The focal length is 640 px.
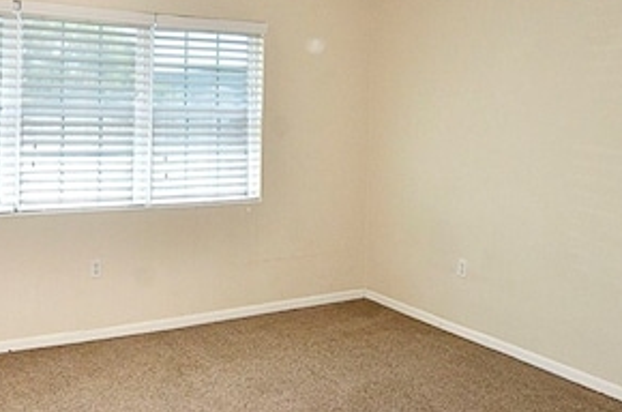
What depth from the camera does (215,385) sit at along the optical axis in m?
3.54

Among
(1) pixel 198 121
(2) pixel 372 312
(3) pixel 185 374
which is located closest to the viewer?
(3) pixel 185 374

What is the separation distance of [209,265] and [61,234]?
3.71ft

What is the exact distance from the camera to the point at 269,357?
13.2 feet

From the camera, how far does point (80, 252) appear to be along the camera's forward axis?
154 inches

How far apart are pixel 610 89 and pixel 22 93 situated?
10.8 feet

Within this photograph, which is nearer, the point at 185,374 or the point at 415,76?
the point at 185,374

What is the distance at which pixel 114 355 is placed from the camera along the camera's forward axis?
380 centimetres

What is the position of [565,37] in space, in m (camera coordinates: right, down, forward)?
(1.43, -0.99, 4.06)

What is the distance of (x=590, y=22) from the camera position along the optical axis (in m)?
3.93

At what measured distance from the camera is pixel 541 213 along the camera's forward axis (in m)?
4.27

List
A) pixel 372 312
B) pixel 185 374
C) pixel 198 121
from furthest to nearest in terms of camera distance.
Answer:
1. pixel 372 312
2. pixel 198 121
3. pixel 185 374

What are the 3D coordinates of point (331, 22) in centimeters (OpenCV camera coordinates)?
(13, -142, 500)

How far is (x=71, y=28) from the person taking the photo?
367 centimetres

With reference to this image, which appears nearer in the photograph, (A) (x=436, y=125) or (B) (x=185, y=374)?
(B) (x=185, y=374)

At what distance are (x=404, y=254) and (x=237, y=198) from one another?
1.42 metres

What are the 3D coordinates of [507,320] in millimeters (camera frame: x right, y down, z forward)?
(1208, 730, 4494)

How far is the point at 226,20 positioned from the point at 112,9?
0.85m

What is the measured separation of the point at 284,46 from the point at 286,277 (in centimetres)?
175

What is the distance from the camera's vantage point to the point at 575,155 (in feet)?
13.4

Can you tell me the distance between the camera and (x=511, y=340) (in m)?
4.47

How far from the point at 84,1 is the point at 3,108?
0.86m

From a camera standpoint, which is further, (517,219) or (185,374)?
(517,219)
